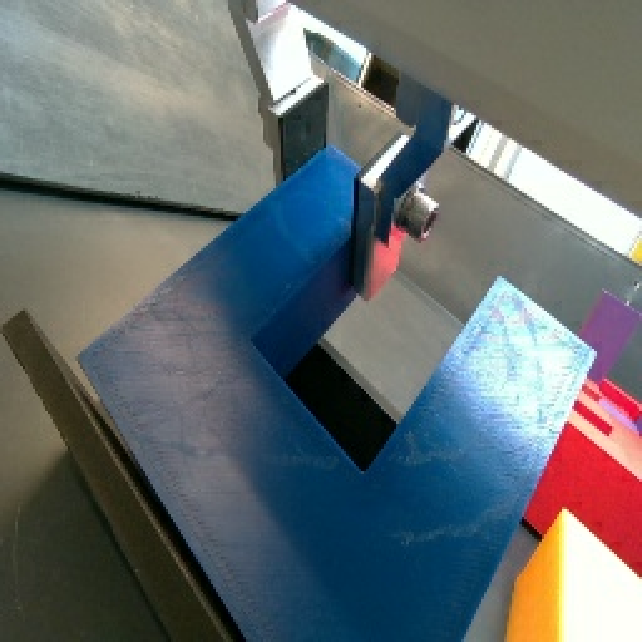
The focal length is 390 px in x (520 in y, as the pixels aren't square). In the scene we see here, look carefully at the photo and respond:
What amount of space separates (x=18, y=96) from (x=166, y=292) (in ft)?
0.640

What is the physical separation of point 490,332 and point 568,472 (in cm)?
14.8

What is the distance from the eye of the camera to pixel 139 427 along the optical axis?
0.305ft

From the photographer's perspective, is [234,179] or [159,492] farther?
[234,179]

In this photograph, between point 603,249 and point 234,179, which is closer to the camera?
point 234,179

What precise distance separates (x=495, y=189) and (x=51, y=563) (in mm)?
545

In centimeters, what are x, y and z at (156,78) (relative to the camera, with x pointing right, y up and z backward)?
(-12.8, 14.7, -31.5)

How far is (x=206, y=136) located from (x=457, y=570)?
341 millimetres

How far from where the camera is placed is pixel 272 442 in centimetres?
9.2

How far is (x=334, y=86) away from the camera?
620 mm

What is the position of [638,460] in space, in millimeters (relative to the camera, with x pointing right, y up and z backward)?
(222, -72, -265)

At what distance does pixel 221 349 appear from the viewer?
0.103 metres

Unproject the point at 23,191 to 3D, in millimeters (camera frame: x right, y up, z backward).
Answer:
(-168, 56, -224)

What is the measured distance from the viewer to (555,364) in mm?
105

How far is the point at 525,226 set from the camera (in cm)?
49.5

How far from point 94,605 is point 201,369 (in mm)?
52

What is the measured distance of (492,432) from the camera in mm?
94

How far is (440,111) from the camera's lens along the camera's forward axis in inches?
4.06

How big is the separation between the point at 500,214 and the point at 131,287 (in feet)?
1.521

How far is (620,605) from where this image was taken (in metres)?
0.137

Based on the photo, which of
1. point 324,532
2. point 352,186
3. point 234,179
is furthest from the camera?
point 234,179

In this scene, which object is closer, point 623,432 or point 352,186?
point 352,186

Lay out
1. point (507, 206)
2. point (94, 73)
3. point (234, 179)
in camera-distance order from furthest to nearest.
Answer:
point (507, 206) → point (234, 179) → point (94, 73)
